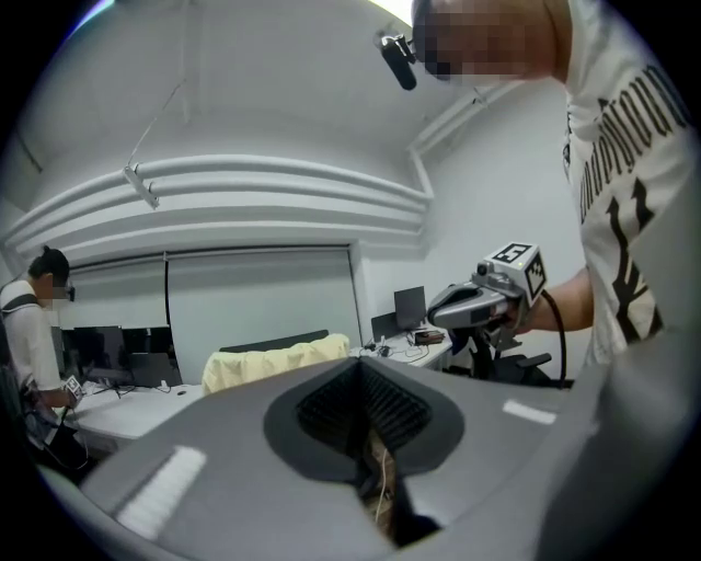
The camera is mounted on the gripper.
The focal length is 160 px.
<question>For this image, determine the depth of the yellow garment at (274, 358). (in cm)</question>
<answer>25.8 cm</answer>
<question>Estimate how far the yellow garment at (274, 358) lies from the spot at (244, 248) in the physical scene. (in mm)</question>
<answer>1349 mm</answer>
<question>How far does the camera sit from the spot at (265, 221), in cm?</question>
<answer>123.8 cm</answer>
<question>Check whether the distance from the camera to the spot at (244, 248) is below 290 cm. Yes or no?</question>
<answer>yes</answer>
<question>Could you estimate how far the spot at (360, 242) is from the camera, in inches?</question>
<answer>64.0 in</answer>
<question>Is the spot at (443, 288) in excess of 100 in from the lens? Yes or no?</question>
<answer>no</answer>
